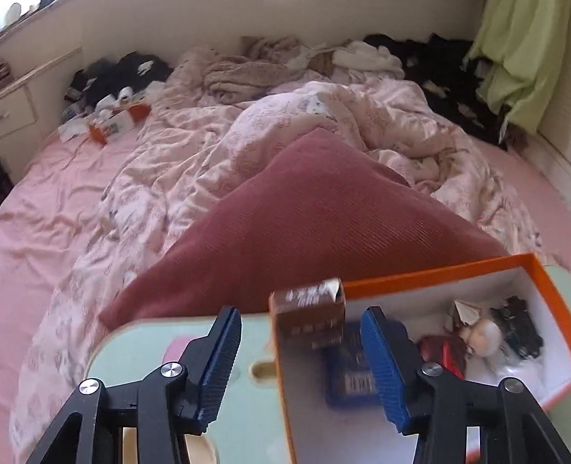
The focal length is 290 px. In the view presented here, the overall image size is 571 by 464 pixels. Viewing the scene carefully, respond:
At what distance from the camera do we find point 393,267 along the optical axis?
0.706 feet

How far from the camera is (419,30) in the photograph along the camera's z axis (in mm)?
854

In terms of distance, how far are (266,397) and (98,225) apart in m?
0.496

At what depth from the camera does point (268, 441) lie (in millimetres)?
157

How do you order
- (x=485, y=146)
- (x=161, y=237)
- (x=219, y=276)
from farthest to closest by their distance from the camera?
(x=485, y=146) > (x=161, y=237) > (x=219, y=276)

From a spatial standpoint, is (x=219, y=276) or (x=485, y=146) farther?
(x=485, y=146)

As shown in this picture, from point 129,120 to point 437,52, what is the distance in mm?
1113

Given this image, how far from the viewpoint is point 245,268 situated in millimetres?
239

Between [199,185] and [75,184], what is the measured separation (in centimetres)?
42.7

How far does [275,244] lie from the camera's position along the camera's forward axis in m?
0.242

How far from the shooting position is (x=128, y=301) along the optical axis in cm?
24.9

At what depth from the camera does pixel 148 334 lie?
0.708ft

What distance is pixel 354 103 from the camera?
0.484 m

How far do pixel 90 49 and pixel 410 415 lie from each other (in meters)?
1.346

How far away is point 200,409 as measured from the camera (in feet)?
0.213

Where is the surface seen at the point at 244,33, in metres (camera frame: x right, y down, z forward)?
(-0.156, -0.721, 0.868)

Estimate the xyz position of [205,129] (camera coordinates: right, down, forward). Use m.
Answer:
(-0.189, -0.240, 0.633)

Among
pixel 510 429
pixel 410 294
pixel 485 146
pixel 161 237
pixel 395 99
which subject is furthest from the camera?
pixel 485 146

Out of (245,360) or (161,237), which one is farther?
(161,237)

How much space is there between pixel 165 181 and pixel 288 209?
0.375m

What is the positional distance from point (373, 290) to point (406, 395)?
122 millimetres

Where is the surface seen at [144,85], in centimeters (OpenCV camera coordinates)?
(-48.1, -49.7, 80.9)

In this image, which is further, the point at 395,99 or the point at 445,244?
the point at 395,99
